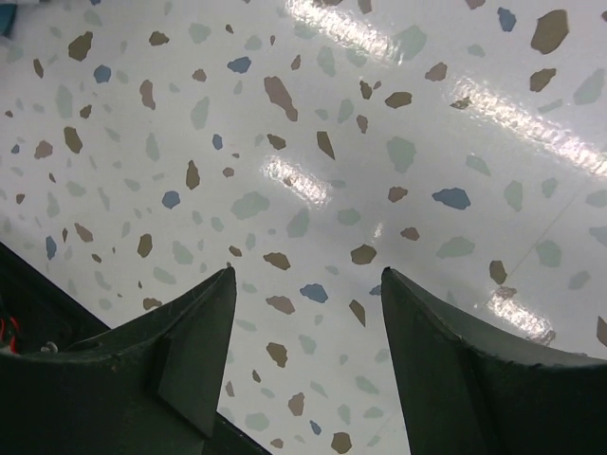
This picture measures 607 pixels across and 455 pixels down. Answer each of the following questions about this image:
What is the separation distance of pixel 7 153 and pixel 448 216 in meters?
0.349

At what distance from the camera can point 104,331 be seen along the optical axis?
31.6cm

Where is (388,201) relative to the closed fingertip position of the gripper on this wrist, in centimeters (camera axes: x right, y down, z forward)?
(4.6, -3.6, 6.6)

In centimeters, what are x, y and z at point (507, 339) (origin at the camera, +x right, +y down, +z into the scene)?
(4.2, 2.3, 7.8)

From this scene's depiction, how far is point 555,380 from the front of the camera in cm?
4.5

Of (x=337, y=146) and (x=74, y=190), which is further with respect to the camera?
(x=74, y=190)

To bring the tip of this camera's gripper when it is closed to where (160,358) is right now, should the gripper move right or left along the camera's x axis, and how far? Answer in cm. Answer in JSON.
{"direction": "left", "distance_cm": 2.9}

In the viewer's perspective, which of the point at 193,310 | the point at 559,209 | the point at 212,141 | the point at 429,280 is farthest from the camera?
the point at 212,141

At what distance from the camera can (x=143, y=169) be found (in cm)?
26.6

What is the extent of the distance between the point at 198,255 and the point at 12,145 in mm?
191

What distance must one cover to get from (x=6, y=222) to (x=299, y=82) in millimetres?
296

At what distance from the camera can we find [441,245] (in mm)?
211

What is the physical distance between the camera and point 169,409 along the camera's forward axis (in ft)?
0.263

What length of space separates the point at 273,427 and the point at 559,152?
0.852 feet

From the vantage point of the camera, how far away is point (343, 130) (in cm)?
21.4

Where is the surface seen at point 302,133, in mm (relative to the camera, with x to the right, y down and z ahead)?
(-5, -60, 223)

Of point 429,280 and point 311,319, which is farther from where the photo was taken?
point 311,319

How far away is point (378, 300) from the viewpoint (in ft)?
0.755

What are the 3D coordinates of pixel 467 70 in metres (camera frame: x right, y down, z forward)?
(0.079, -0.083, 0.187)

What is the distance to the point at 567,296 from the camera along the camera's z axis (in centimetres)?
19.6

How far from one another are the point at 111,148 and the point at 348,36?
18.6cm

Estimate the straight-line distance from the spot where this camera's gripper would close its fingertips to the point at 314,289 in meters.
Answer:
0.095

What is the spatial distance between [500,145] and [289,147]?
0.116 metres

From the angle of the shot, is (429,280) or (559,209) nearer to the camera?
(559,209)

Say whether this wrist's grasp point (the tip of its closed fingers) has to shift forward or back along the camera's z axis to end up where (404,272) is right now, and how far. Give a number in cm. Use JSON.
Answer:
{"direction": "forward", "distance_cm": 7.2}

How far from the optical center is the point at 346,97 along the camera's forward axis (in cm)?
21.0

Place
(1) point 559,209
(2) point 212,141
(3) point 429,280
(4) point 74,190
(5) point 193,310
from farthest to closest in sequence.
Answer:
(4) point 74,190 → (2) point 212,141 → (3) point 429,280 → (1) point 559,209 → (5) point 193,310
